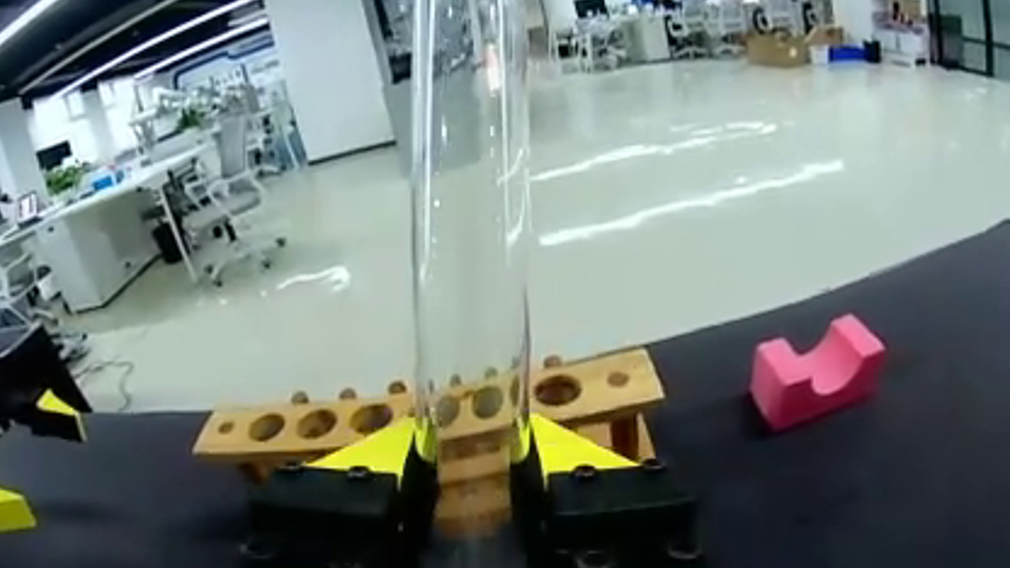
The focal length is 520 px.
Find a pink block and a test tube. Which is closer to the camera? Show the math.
Pink block: at (797, 387), depth ≈ 24.2 cm
Test tube: at (467, 32), depth ≈ 9.3 cm
Compare the depths: 9.3 < 24.2
Closer to the camera: test tube
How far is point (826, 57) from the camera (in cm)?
478.9
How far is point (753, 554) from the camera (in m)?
0.190
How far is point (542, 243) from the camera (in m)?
2.486
